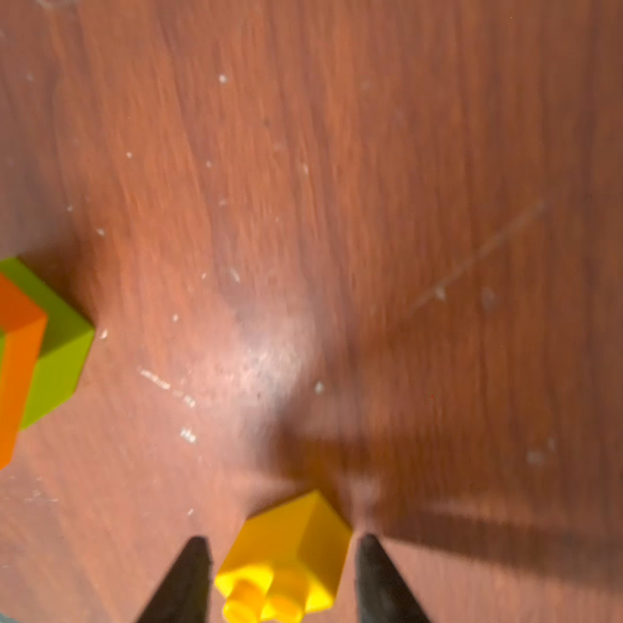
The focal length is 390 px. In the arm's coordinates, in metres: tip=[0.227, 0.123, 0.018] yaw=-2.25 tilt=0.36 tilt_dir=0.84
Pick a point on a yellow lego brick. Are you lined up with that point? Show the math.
Yellow lego brick: pixel (279, 574)
Going straight down, the gripper lands at: (288, 560)
Error right in the picture ≈ 0.001 m
Error up in the picture ≈ 0.006 m, after correcting for the viewing angle (in raw pixels, the point is below the landing spot)
Picture right, in the arm's axes = (cos(yaw), sin(yaw)) = (cos(-2.25), sin(-2.25)) = (-0.628, -0.778)
Picture up, in the arm's axes = (-sin(yaw), cos(yaw)) = (0.778, -0.628)
Move = error right × picture right + error up × picture up = 0.001 × (-0.628, -0.778) + 0.006 × (0.778, -0.628) = (0.004, -0.005) m
Goal = tip + move = (0.227, 0.123) + (0.004, -0.005) = (0.231, 0.118) m
Distance to move = √(0.004² + (-0.005)²) = 0.006 m
Lined up (within 0.02 m)? 0.006 < 0.02, so yes
